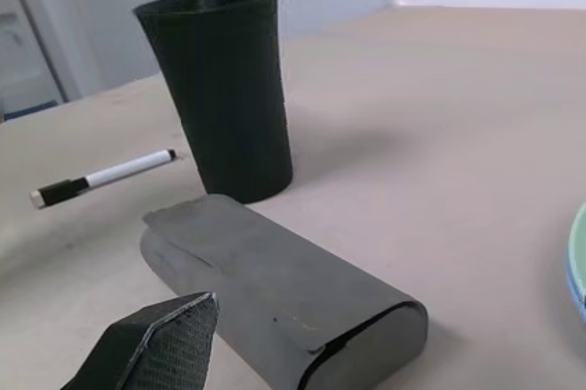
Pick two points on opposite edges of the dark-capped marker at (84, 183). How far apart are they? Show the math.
Actual size ≈ 10.9 cm
Opposite edges: (33, 202), (174, 151)
Size in the image = √((174 − 33)² + (202 − 151)²) = 150 px
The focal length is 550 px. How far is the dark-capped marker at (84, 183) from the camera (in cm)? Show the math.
Distance from the camera = focal length × actual size ÷ size in the image = 550 × 10.9 ÷ 150 = 40.0 cm
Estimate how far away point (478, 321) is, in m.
0.23
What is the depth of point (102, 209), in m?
0.39
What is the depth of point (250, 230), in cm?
26.6
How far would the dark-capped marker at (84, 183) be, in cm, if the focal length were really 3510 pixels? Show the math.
Distance from the camera = focal length × actual size ÷ size in the image = 3510 × 10.9 ÷ 150 = 255.1 cm
